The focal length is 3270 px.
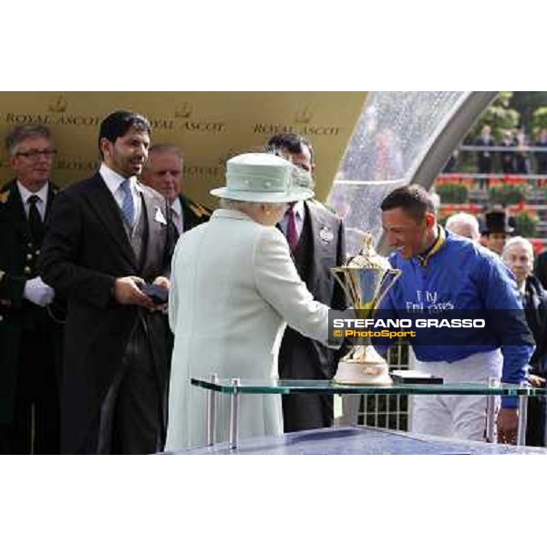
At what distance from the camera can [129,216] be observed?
13265 mm

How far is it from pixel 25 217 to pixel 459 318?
1.80m

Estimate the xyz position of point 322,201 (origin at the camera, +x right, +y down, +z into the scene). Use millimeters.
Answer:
(197, -289, 13185)

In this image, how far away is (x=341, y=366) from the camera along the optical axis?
1235 cm

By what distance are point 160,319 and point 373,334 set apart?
0.88 m

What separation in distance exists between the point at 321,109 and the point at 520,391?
1.62 m

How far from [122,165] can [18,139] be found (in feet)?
1.45

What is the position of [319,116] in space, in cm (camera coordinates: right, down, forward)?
(18, -63, 1312)

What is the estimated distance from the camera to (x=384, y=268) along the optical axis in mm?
12464

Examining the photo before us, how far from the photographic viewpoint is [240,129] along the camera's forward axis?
43.0 feet

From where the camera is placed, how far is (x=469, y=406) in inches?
513

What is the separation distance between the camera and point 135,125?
42.9ft

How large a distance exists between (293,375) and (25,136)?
4.70ft

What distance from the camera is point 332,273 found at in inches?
516

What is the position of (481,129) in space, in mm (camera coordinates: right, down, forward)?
(833, -578, 13070)

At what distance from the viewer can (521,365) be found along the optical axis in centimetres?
1315

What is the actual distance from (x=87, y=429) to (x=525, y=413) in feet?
6.27

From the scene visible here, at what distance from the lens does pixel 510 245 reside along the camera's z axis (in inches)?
515
